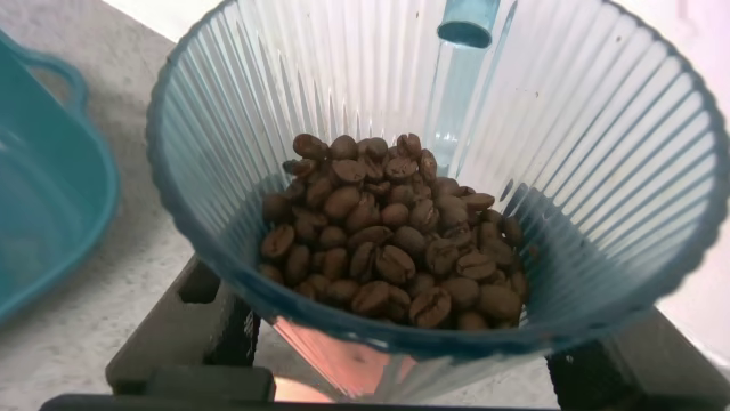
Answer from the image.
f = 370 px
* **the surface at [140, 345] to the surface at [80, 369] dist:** 22.6 cm.
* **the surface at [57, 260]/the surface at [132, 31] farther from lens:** The surface at [132, 31].
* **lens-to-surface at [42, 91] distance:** 22.9 cm.
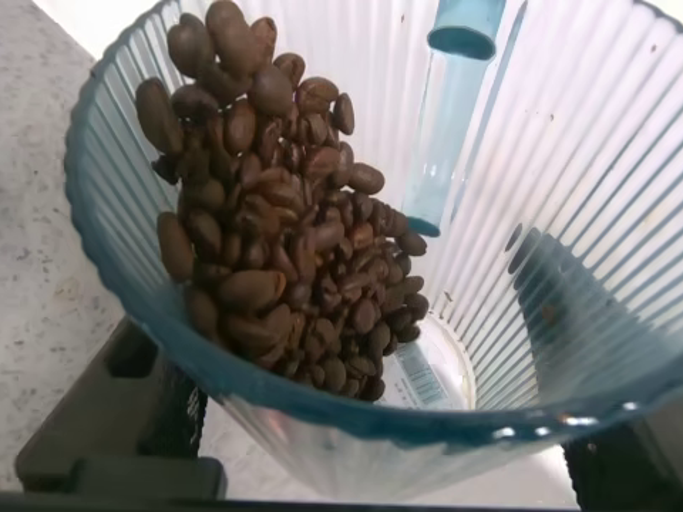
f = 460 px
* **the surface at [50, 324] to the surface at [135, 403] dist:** 19.9 cm.
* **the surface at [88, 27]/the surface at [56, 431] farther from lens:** The surface at [88, 27].
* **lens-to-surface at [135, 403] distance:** 7.3 cm.
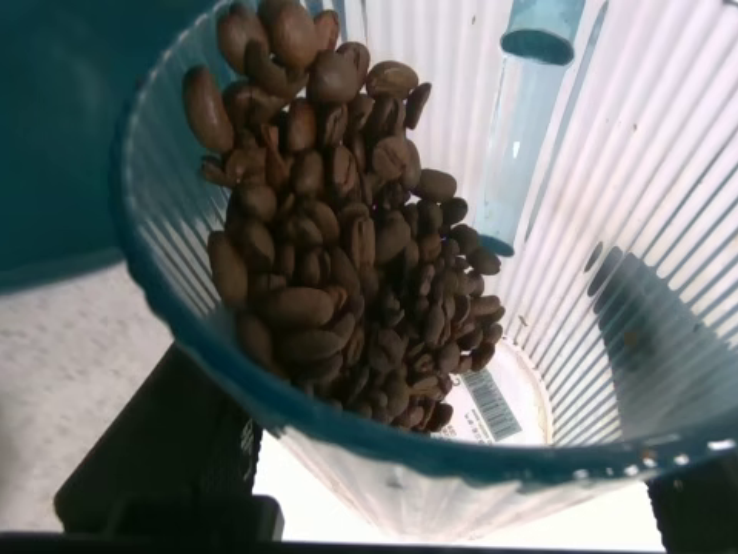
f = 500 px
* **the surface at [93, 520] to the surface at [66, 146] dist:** 8.1 cm.
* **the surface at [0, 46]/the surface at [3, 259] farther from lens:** The surface at [0, 46].
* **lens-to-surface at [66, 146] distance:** 11.1 cm.
